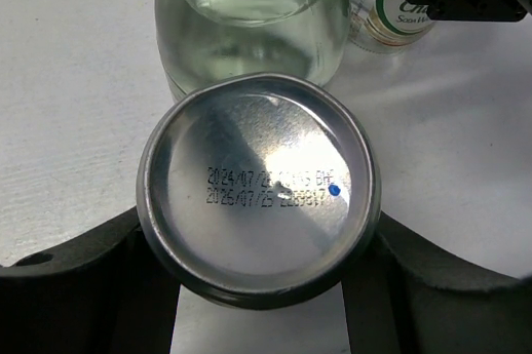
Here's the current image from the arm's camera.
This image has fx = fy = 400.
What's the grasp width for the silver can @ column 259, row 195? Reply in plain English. The span of the silver can @ column 259, row 195 from edge to edge is 5.3 cm.
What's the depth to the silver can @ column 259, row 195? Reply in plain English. The estimated depth of the silver can @ column 259, row 195 from the camera is 8.8 cm.
